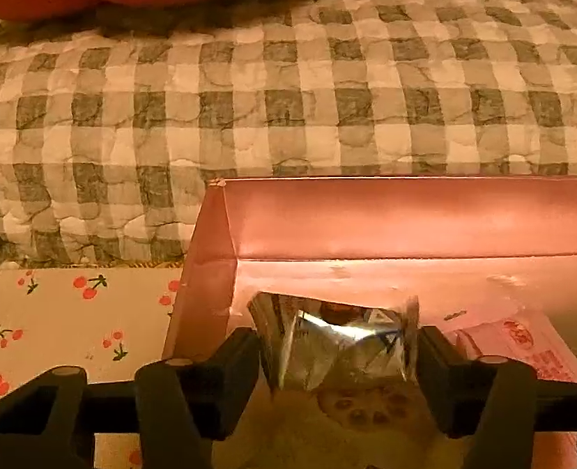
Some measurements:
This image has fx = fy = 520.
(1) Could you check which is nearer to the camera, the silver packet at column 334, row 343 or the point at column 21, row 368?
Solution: silver packet at column 334, row 343
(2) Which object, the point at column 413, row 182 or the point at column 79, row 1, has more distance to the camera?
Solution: point at column 79, row 1
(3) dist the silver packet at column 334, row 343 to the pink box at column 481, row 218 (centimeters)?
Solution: 10
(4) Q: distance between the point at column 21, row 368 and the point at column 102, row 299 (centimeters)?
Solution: 5
